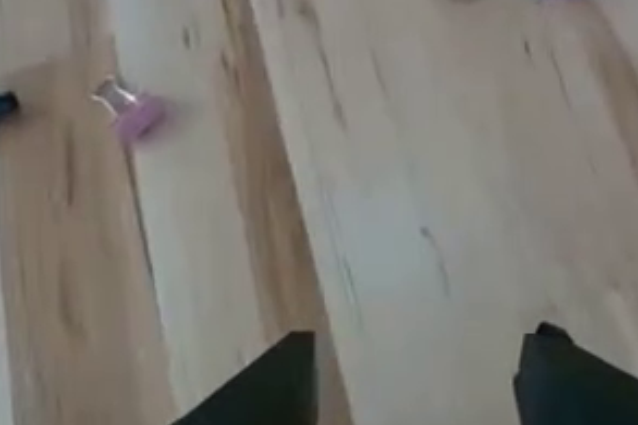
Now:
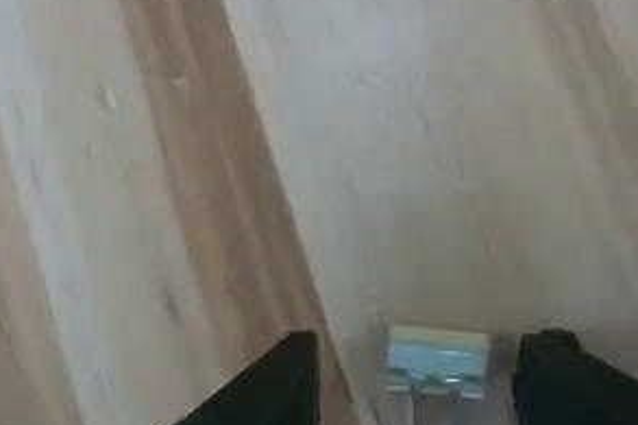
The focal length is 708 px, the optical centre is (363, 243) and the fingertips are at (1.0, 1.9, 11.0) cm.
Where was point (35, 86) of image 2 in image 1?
[197, 345]
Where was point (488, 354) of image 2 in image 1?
out of view
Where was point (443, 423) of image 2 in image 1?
out of view
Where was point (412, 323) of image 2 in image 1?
out of view
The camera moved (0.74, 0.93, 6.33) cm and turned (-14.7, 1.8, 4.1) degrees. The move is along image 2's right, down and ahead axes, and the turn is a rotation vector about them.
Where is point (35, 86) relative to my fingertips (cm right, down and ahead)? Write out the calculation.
Match in image 1: (197, 345)
Lens distortion: small
Without the rotation = (197, 345) rotated by (14.7, -1.8, -4.1) degrees = (176, 175)
Parallax in x = 176 - 35 = 141 px
Pixels from centre = 176 - 363 = -187 px
Depth = (focal length * move right - pixels from centre * move ahead) / parallax = (708 * 0.74 - (-187) * 6.33) / 141 = (523.92 - (-1183.71)) / 141 = 1707.63 / 141 = 12.1 cm
Right of the camera = (x - centre x) * depth / focal length = (35 - 363) * 12.1 / 708 = -5.6 cm
Down from the camera = (y - centre y) * depth / focal length = (86 - 243) * 12.1 / 708 = -2.7 cm
Offset = (right, down, depth) - fingertips = (-5.6, -2.7, 12.1) - (1.0, 1.9, 11.0) = (-6.6, -4.6, 1.1) cm
Would the fingertips close on that exact spot? no
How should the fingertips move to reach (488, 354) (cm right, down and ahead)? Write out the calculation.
Match in image 1: out of view, so can't triangulate
Estimated depth ≈ 11.0 cm
Right of the camera = (x - centre x) * depth / focal length = (488 - 363) * 11.0 / 708 = 1.9 cm
Down from the camera = (y - centre y) * depth / focal length = (354 - 243) * 11.0 / 708 = 1.7 cm
Offset = (right, down, depth) - fingertips = (1.9, 1.7, 11.0) - (1.0, 1.9, 11.0) = (0.9, -0.2, 0.0) cm
Would the fingertips close on that exact spot? yes
